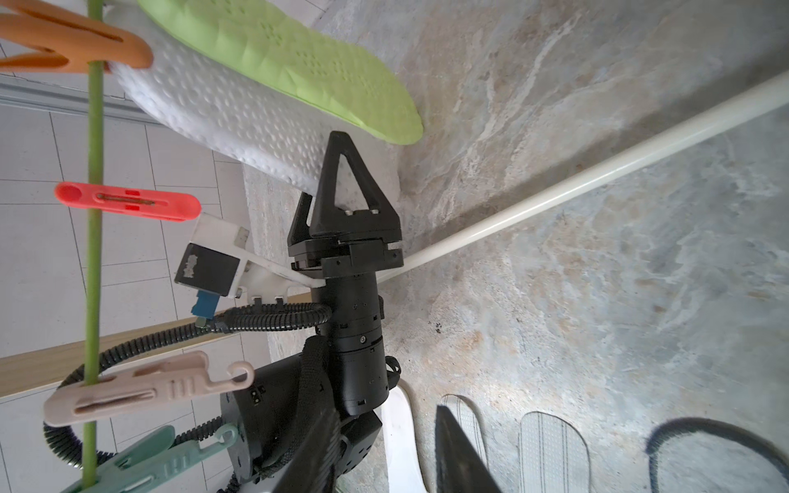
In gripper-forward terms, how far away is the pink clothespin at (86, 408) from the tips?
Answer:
0.6 inches
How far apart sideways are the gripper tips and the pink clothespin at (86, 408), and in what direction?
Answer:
left: 5.0 inches
